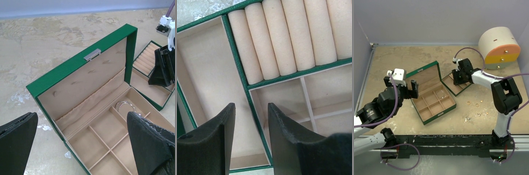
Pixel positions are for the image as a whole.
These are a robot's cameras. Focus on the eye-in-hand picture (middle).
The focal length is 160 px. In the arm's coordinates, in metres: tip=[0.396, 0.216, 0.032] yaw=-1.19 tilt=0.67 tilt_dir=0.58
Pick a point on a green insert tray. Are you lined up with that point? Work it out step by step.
Green insert tray: at (241, 69)
Going straight down, the gripper lands at: (251, 105)
Error right in the picture ≈ -0.008 m
Error up in the picture ≈ 0.034 m
Picture right, in the arm's axes = (cos(yaw), sin(yaw)) = (cos(-1.19), sin(-1.19)) = (0.372, -0.928)
Picture up, in the arm's axes = (-sin(yaw), cos(yaw)) = (0.928, 0.372)
Move = error right · picture right + error up · picture up = -0.008 · (0.372, -0.928) + 0.034 · (0.928, 0.372) = (0.029, 0.020) m
Goal = tip + move = (0.396, 0.216) + (0.029, 0.020) = (0.425, 0.236) m
Distance to move = √(0.029² + 0.020²) = 0.035 m
Lined up (within 0.02 m)? 0.035 ≥ 0.02, so no
